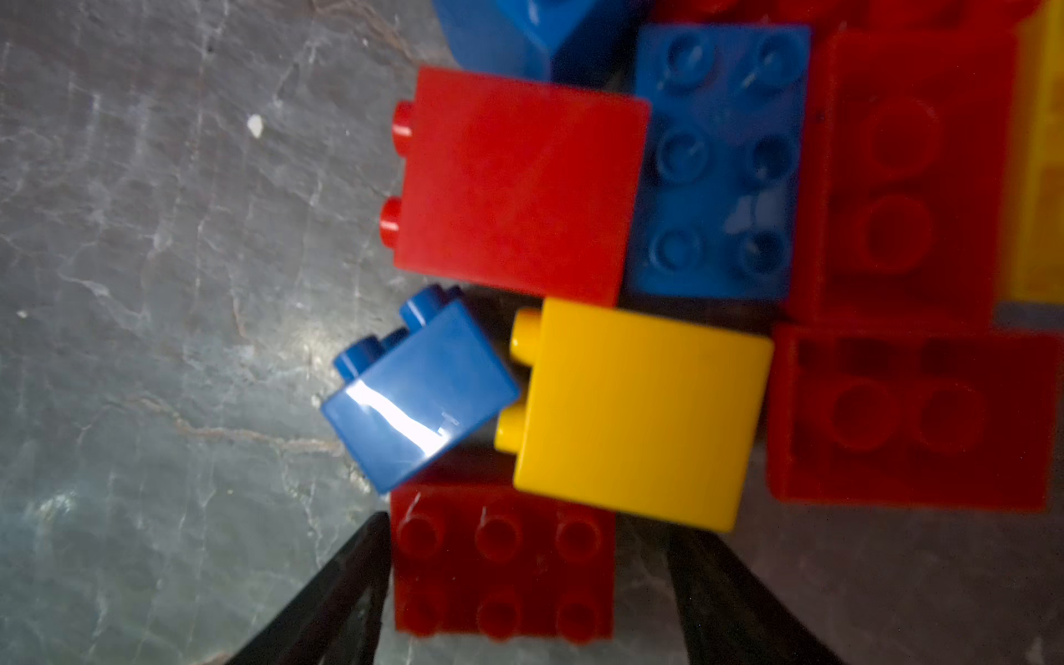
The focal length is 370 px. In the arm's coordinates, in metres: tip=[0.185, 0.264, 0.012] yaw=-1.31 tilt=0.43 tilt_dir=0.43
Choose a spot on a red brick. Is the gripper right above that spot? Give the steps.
Red brick: pixel (500, 566)
Going straight down, the gripper lands at: (528, 538)
Gap right in the image ≈ -0.005 m
Gap up in the image ≈ 0.003 m
Image right, in the arm's axes = (cos(yaw), sin(yaw)) = (cos(-1.31), sin(-1.31)) = (0.258, -0.966)
Image up, in the arm's axes = (-sin(yaw), cos(yaw)) = (0.966, 0.258)
Move = gap right * image right + gap up * image up = -0.005 * (0.258, -0.966) + 0.003 * (0.966, 0.258) = (0.002, 0.006) m
New position = tip + move = (0.185, 0.264) + (0.002, 0.006) = (0.187, 0.270) m
Length of the move = sqrt(0.002^2 + 0.006^2) = 0.006 m
Lined up (within 0.02 m)? 0.006 < 0.02, so yes
